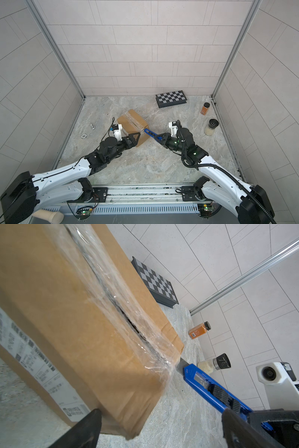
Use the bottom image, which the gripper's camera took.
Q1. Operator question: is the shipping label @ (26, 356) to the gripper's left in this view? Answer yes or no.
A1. Yes.

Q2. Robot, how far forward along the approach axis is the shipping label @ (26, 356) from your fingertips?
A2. 2.6 cm.

